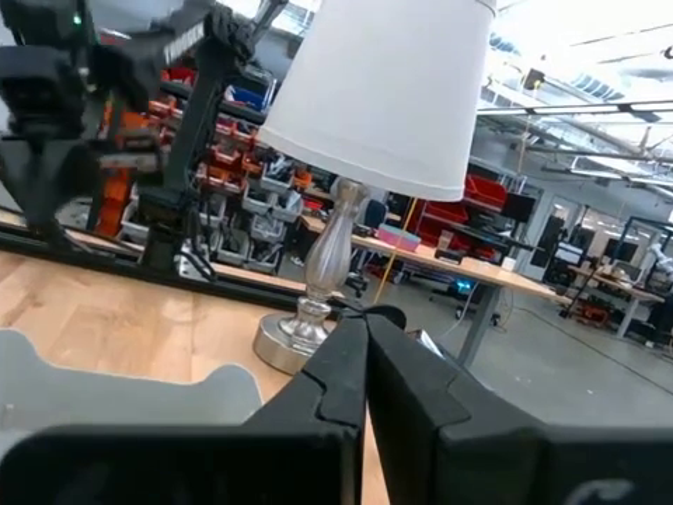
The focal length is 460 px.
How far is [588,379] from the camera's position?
3.33m

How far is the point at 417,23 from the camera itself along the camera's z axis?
16.54 inches

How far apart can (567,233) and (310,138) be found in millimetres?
5068

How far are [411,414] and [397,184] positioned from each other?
375 mm

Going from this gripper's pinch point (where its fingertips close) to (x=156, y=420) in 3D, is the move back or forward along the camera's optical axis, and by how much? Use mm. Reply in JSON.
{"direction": "forward", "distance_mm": 227}

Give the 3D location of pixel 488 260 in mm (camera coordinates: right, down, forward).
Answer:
(1138, 59, 3459)

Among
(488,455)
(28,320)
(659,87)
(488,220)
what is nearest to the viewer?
(488,455)

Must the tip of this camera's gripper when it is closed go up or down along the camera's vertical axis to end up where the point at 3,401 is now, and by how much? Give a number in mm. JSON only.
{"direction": "down", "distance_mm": 83}

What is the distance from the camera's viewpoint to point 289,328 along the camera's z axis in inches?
21.99

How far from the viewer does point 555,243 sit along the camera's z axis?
4.86m

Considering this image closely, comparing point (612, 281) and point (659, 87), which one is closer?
point (659, 87)

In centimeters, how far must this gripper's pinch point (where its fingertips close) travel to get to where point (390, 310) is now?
67.5

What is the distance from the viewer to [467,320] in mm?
3440

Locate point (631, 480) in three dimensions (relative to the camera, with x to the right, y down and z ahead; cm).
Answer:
(2.3, 1.8, 3.6)

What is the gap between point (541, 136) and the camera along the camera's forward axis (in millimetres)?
4851

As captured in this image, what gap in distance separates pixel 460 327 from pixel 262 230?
1.85m

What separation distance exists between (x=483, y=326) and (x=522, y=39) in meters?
3.12

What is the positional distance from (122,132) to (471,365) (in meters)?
2.73

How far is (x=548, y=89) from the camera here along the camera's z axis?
4649mm

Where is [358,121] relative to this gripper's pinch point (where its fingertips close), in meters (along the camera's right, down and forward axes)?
(0.014, -0.140, 0.314)

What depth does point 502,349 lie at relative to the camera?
3.35 metres

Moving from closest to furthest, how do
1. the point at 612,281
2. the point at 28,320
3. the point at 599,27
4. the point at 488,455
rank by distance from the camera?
the point at 488,455
the point at 28,320
the point at 599,27
the point at 612,281

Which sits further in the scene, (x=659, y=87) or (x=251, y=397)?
(x=659, y=87)

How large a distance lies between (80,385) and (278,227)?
1699mm

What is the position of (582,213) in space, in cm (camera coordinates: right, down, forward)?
(259.0, -40.5, 487.9)

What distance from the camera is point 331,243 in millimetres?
535

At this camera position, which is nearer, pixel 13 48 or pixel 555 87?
pixel 13 48
